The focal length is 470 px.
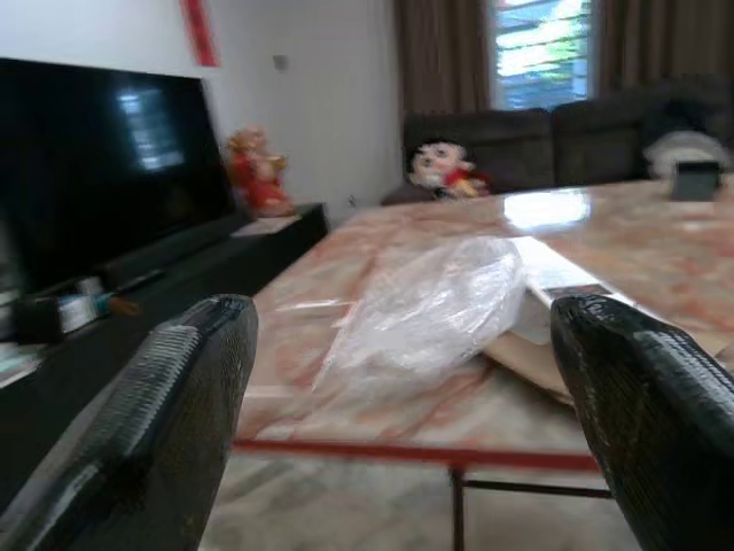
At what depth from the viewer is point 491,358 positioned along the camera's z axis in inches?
15.60

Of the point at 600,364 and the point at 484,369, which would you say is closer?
the point at 600,364

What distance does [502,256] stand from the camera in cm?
40.0

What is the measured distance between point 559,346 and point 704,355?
0.033 m

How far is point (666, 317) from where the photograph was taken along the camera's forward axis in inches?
16.57

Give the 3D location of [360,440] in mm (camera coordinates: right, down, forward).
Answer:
(-8, 117, 326)

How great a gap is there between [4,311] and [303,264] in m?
0.735

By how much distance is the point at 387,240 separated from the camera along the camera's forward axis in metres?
0.829

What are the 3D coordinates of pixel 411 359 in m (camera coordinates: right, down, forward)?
(0.030, 0.067, 0.359)

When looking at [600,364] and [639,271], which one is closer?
[600,364]

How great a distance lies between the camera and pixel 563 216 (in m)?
0.834

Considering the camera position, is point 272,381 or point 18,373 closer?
point 272,381

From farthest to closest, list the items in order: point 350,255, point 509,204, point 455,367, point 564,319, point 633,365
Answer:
1. point 509,204
2. point 350,255
3. point 455,367
4. point 564,319
5. point 633,365

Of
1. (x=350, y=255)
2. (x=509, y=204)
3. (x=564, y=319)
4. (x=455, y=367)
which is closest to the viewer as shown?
(x=564, y=319)

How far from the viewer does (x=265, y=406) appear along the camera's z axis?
14.84 inches

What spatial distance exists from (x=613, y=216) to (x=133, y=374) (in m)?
0.864

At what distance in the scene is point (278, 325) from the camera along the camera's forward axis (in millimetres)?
532

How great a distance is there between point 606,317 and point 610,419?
0.67 inches

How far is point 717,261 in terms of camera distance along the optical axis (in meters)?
0.525

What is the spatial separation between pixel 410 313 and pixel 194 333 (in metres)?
0.339

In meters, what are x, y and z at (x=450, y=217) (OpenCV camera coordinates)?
(0.155, -0.108, 0.926)

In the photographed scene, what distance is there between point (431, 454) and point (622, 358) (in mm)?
257

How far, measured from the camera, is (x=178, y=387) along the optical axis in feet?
0.203
